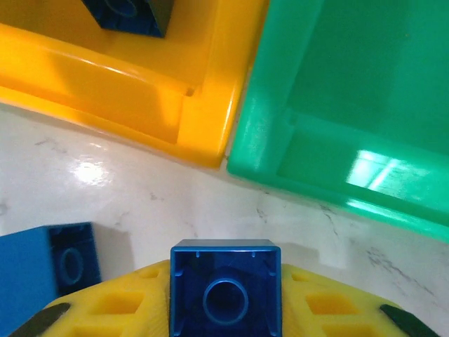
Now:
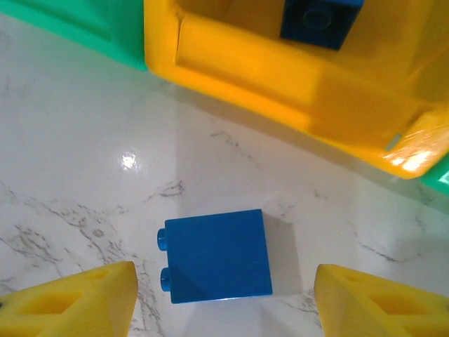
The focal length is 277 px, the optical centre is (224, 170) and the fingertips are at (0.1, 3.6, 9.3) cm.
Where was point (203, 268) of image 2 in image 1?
out of view
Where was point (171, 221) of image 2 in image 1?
out of view
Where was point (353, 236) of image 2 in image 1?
[193, 237]
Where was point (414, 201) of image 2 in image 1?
[255, 191]
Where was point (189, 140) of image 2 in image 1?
[13, 152]
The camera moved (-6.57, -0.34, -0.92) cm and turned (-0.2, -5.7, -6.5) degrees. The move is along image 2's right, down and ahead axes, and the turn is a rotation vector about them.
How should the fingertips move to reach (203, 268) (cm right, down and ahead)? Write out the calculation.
In image 1: out of view, so can't triangulate
Depth ~ 10.4 cm
Right of the camera = (x - centre x) * depth / focal length = (203 - 224) * 10.4 / 277 = -0.8 cm
Down from the camera = (y - centre y) * depth / focal length = (268 - 170) * 10.4 / 277 = 3.7 cm
From the fingertips = (right, down, depth) - fingertips = (-0.8, 3.7, 10.4) - (0.1, 3.6, 9.3) = (-0.9, 0.1, 1.1) cm
Would the fingertips close on that exact spot? maybe
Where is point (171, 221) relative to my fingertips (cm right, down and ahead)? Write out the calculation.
In image 1: out of view, so can't triangulate
Depth ~ 10.9 cm
Right of the camera = (x - centre x) * depth / focal length = (171 - 224) * 10.9 / 277 = -2.1 cm
Down from the camera = (y - centre y) * depth / focal length = (221 - 170) * 10.9 / 277 = 2.0 cm
From the fingertips = (right, down, depth) - fingertips = (-2.1, 2.0, 10.9) - (0.1, 3.6, 9.3) = (-2.2, -1.6, 1.6) cm
Would the fingertips close on that exact spot? no
